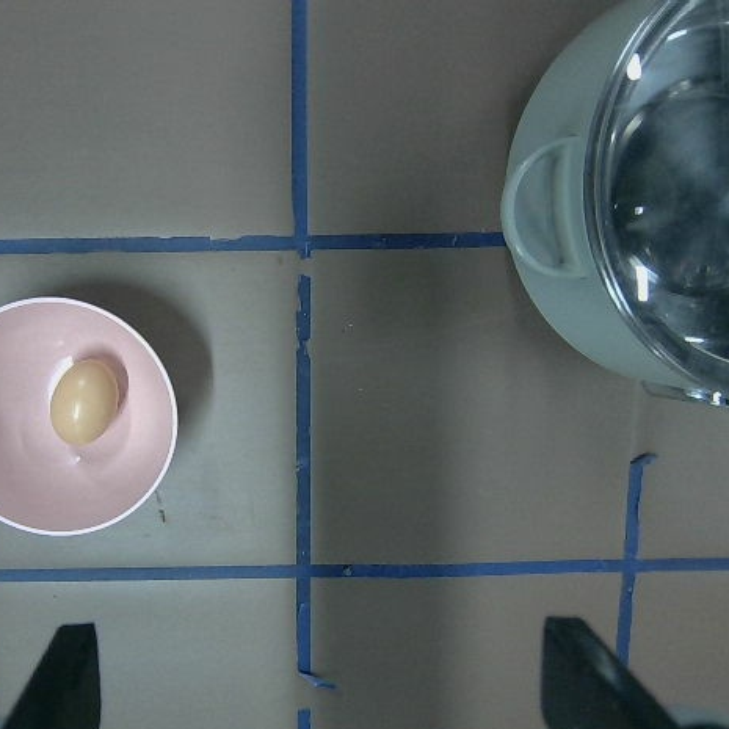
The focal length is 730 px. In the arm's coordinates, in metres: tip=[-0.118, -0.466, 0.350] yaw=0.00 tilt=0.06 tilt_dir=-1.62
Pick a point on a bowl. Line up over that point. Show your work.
Bowl: at (50, 486)
Spot straight below the gripper: (277, 380)
Offset right in the image ≈ -0.155 m
Offset up in the image ≈ -0.068 m
Image right, in the arm's axes = (cos(yaw), sin(yaw)) = (cos(0.00), sin(0.00)) = (1.000, 0.000)
Image up, in the arm's axes = (-sin(yaw), cos(yaw)) = (0.000, 1.000)
Move = offset right × image right + offset up × image up = -0.155 × (1.000, 0.000) + (-0.068) × (0.000, 1.000) = (-0.155, -0.068) m
Goal = tip + move = (-0.118, -0.466) + (-0.155, -0.068) = (-0.273, -0.534) m
Length of the move = √((-0.155)² + (-0.068)²) = 0.169 m
Lined up already (within 0.02 m)? 0.169 ≥ 0.02, so no
